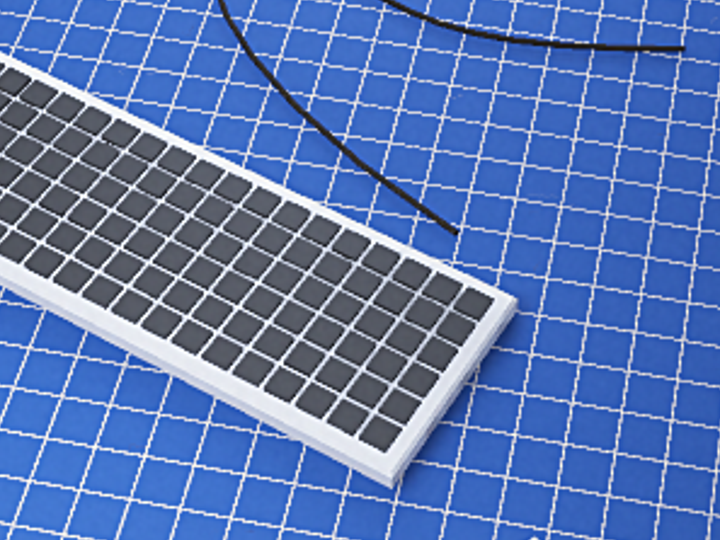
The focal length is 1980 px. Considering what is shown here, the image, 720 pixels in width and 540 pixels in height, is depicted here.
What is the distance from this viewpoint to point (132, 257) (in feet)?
3.480

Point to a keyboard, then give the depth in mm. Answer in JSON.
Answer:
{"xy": [185, 260], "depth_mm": 1060}

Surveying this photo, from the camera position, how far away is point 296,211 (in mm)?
1080

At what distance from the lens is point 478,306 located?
40.96 inches

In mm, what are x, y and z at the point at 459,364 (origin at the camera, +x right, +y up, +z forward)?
(51, -49, 1021)

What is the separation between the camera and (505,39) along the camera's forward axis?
1.179 metres

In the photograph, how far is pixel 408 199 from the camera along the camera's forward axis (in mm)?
1103

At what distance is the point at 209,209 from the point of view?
1081mm

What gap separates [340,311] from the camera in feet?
3.408

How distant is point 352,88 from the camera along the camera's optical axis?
1159 mm
